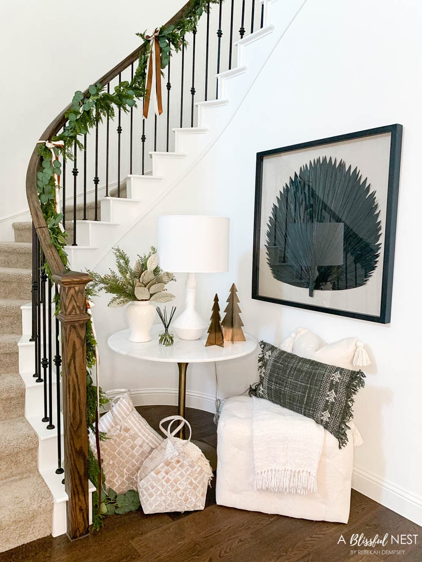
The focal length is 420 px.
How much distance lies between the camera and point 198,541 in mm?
1807

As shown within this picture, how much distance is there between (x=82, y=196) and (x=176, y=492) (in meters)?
2.97

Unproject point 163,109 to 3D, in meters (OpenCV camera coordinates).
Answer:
(-0.47, -1.70, 4.16)

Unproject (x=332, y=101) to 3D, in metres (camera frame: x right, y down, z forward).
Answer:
(0.65, -0.96, 2.25)

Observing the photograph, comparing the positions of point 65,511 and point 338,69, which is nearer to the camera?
point 65,511

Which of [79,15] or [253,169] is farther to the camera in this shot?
[79,15]

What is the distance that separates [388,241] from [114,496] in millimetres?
1814

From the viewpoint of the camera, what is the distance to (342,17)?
2.18 meters

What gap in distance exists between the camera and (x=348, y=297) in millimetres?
2219

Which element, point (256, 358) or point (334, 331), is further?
point (256, 358)

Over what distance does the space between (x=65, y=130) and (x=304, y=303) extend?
1.67m

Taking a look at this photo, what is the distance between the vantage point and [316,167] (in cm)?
232

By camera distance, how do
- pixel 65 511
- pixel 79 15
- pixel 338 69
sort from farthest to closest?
1. pixel 79 15
2. pixel 338 69
3. pixel 65 511

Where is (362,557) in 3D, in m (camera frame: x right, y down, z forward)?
(0.62, 1.14, 1.73)

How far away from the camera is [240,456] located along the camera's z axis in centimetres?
198

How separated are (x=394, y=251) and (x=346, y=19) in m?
1.23

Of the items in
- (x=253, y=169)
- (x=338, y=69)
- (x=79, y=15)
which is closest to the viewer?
(x=338, y=69)

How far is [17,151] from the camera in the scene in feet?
12.2

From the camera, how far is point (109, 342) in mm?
2453

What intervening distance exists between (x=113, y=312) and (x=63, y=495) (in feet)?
4.53

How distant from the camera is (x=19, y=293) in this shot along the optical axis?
2.82 metres

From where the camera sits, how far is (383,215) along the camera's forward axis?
2.04m

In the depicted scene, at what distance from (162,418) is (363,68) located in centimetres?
247
